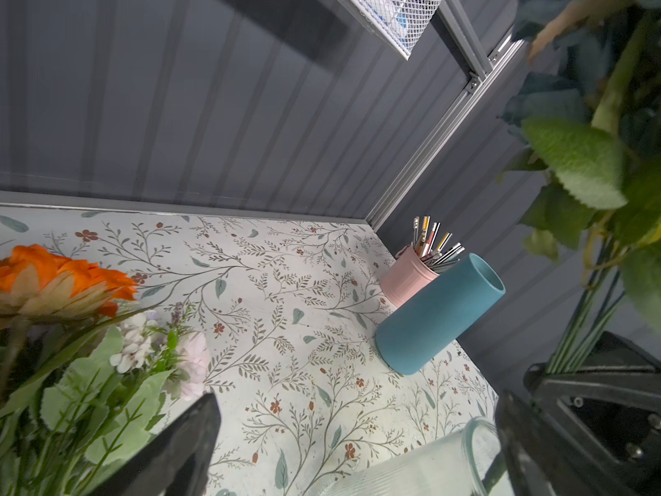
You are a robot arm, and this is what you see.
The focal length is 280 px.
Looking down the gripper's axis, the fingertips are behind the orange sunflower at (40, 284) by 7 cm.
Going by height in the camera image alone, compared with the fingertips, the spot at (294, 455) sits lower.
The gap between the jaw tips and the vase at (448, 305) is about 33 cm.
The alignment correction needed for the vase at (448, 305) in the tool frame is 13 cm right and 16 cm down.
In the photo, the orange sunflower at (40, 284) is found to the left of the gripper.
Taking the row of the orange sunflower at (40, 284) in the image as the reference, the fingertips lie below it.
